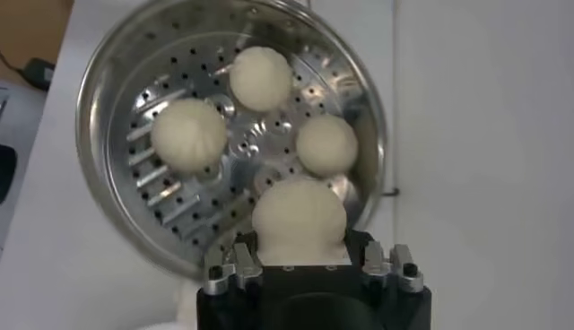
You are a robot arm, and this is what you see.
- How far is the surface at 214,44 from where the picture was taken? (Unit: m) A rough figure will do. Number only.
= 0.36
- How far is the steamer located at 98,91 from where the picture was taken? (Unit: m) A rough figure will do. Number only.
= 0.25
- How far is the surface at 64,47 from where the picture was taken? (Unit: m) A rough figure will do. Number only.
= 0.44
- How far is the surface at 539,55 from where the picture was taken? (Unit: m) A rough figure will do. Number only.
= 0.38
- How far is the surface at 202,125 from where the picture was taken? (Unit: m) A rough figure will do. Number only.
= 0.28
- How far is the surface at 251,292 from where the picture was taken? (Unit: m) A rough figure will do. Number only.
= 0.14
